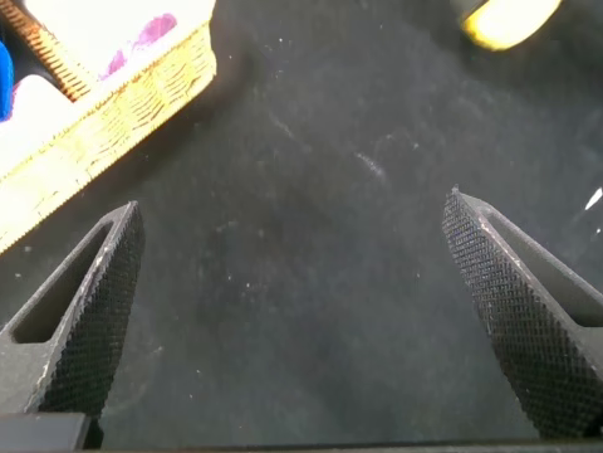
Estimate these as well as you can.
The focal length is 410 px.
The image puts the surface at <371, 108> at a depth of 310mm.
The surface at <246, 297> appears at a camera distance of 251mm.
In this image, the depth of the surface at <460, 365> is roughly 261mm.
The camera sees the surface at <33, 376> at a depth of 59mm.
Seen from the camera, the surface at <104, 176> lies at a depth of 264mm.
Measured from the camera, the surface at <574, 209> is 309mm away.
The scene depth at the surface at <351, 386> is 246mm.
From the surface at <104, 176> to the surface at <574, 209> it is 332mm.
